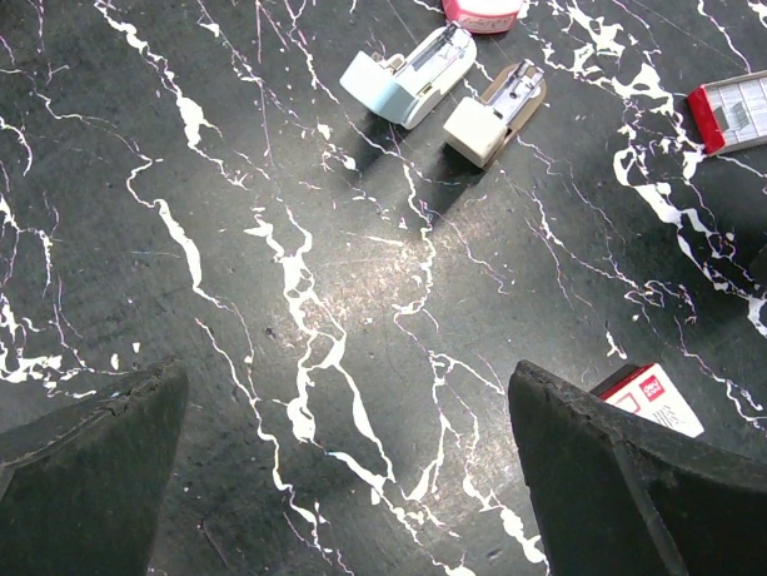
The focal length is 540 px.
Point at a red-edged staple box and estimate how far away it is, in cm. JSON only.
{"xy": [750, 109], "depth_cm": 29.3}
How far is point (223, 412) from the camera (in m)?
0.254
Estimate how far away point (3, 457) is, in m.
0.079
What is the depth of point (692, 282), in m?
0.281
